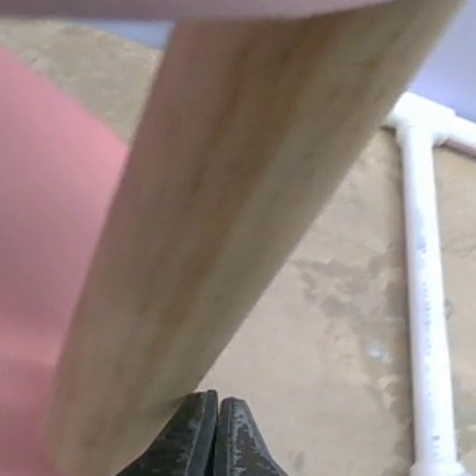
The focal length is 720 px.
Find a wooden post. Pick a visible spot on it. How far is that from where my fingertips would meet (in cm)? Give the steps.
Where the fingertips would meet: at (218, 410), depth: about 14.8 cm
Wooden post: at (276, 90), depth: about 7.9 cm
Forward = object depth - fingertip depth = 7.9 - 14.8 = -6.9 cm
Right of the fingertips: about 1.0 cm
Down from the fingertips: about -4.7 cm
Distance = sqrt(forward^2 + right^2 + down^2) = sqrt((-6.9)^2 + 1.0^2 + (-4.7)^2) = 8.4 cm
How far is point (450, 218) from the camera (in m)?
0.60
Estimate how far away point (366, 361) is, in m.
0.49
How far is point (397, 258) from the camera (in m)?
0.55
